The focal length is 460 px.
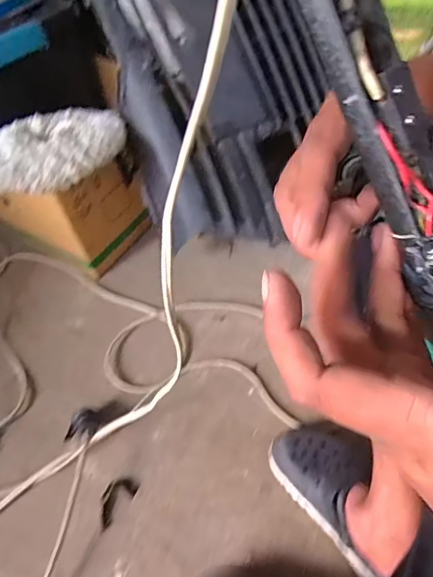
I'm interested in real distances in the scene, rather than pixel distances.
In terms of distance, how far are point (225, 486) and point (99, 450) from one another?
0.19 metres

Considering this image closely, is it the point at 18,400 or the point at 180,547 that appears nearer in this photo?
the point at 180,547

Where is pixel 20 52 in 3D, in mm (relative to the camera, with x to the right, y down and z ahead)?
(-299, -368, 766)

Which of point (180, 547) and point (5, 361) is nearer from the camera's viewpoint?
point (180, 547)

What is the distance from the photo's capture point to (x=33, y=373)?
31.15 inches

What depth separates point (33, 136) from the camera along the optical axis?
72.3cm

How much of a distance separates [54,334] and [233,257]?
0.34 metres

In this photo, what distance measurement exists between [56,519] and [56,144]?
0.52 m

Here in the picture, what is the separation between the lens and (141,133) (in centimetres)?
76.4

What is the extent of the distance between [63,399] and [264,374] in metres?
0.32

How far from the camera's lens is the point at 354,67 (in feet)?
0.58

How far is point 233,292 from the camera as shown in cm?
84.6

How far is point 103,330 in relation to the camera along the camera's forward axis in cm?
82.6

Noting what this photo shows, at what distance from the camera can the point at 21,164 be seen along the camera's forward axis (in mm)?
668

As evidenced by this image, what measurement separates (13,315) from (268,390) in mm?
458

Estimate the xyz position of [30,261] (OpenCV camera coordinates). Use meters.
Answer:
(-0.335, -0.048, 0.901)

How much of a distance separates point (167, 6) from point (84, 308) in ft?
1.66

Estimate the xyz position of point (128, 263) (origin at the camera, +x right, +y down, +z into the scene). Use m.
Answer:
(-0.153, -0.044, 0.867)

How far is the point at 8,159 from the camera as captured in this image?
67.5 cm

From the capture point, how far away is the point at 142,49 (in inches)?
28.51

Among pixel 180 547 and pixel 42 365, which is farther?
pixel 42 365
